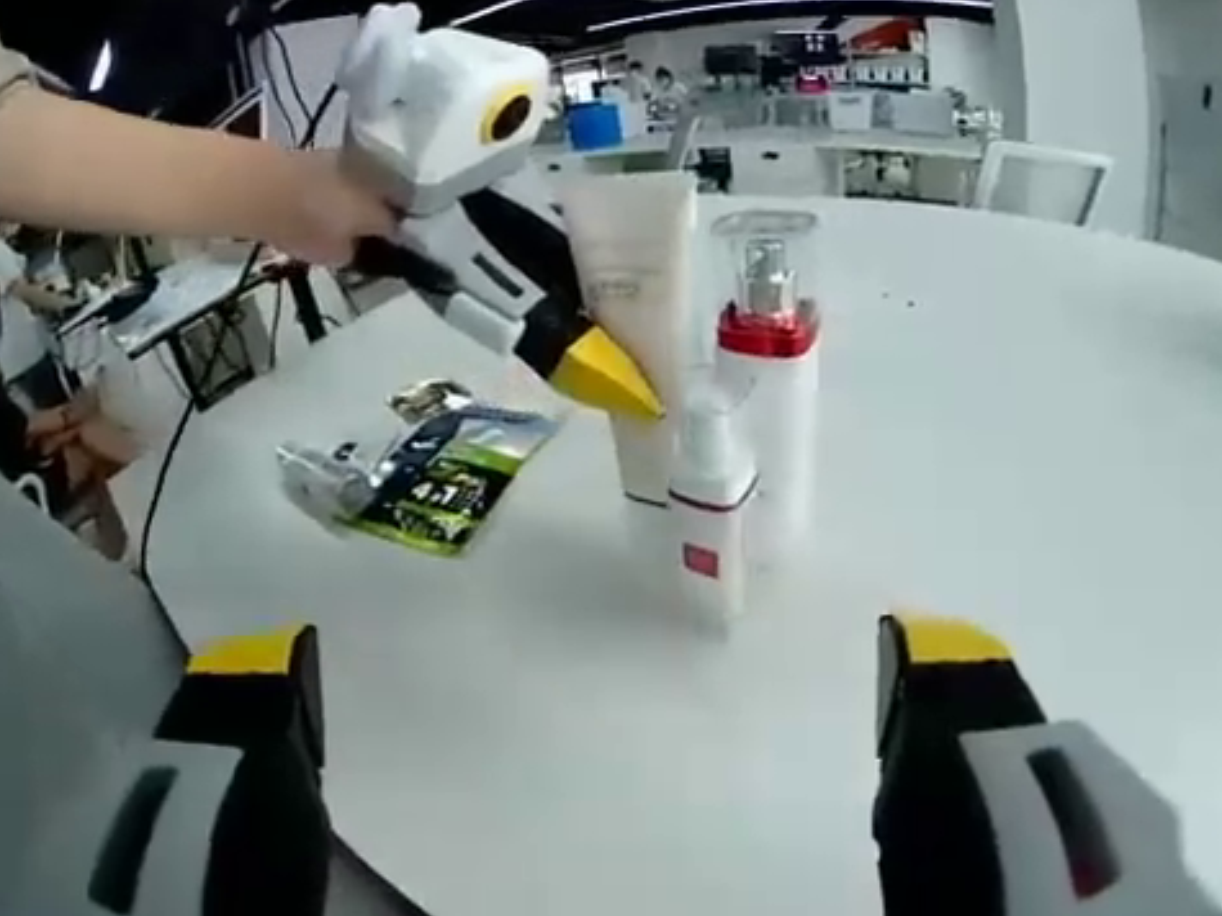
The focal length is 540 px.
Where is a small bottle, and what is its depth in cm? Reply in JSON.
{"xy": [716, 477], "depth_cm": 18.1}
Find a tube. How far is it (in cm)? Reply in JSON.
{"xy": [631, 222], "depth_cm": 20.7}
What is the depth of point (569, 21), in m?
4.76
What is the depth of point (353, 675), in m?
0.23
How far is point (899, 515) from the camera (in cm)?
26.5
